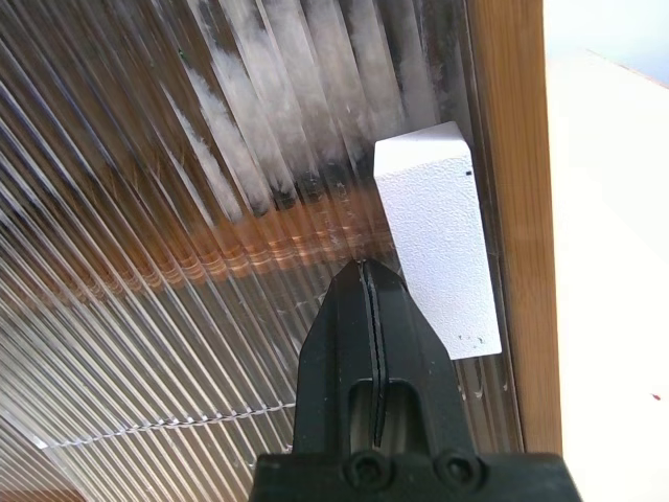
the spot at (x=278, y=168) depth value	0.096 meters
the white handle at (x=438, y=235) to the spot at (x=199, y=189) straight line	0.057 meters
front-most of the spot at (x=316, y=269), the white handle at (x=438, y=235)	The white handle at (x=438, y=235)
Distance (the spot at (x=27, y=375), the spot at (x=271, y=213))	0.125 meters
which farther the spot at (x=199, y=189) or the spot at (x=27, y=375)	The spot at (x=27, y=375)
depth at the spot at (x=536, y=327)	0.108 meters
